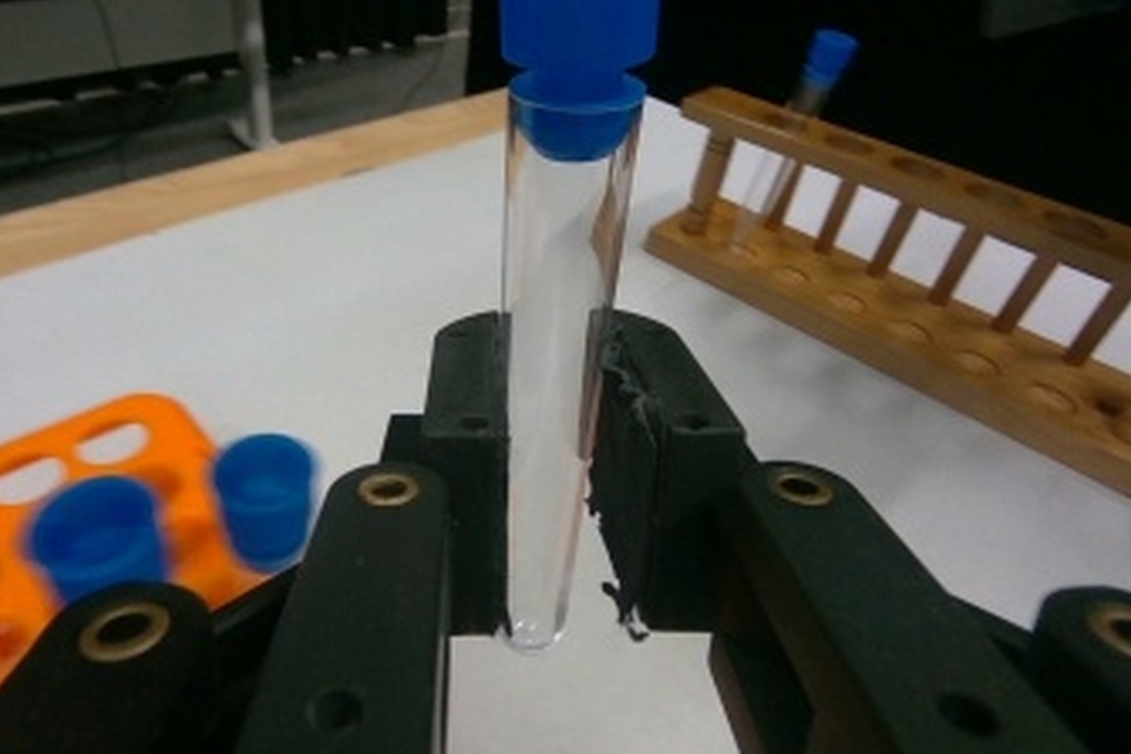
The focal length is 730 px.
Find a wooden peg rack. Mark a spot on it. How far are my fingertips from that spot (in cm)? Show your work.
Where the fingertips would meet: pixel (548, 393), depth: about 11.2 cm
Wooden peg rack: pixel (930, 307), depth: about 35.4 cm
Forward = object depth - fingertip depth = 35.4 - 11.2 = 24.2 cm
Right of the fingertips: about 21.0 cm
Down from the fingertips: about -2.7 cm
Straight-line distance = sqrt(forward^2 + right^2 + down^2) = sqrt(24.2^2 + 21.0^2 + (-2.7)^2) = 32.2 cm
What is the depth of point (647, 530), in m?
0.08
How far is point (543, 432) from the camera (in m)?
0.08
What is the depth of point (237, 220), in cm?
38.8
